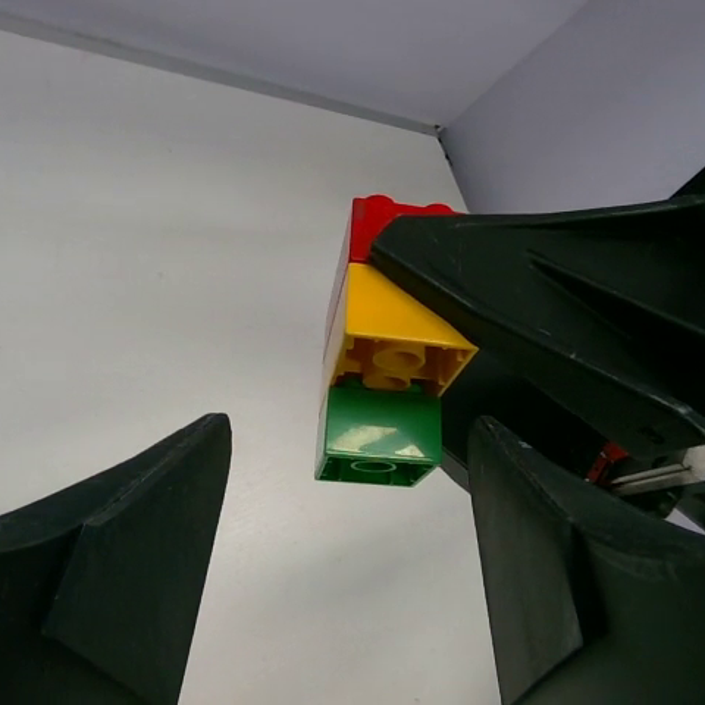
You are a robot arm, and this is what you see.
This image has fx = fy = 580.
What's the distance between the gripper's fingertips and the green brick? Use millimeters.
The green brick is located 11 mm from the end effector's fingertips.
